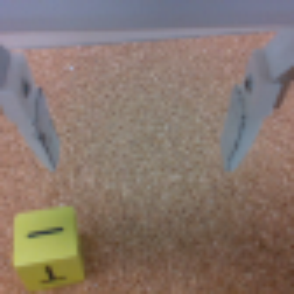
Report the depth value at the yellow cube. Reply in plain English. In this image, the depth of the yellow cube is roughly 0.204 m.
